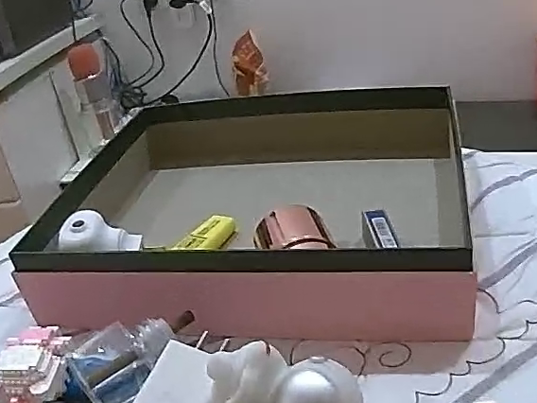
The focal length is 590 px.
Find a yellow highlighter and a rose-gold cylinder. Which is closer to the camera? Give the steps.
Yellow highlighter: pixel (206, 233), depth: about 40.5 cm
Rose-gold cylinder: pixel (296, 228), depth: about 33.6 cm
Depths: 33.6 < 40.5
Answer: rose-gold cylinder
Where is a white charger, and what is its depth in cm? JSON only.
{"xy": [173, 394], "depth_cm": 27.7}
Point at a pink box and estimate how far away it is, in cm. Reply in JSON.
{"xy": [249, 299], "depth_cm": 31.9}
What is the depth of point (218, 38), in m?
1.380
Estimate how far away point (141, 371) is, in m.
0.293
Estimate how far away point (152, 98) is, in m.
1.509
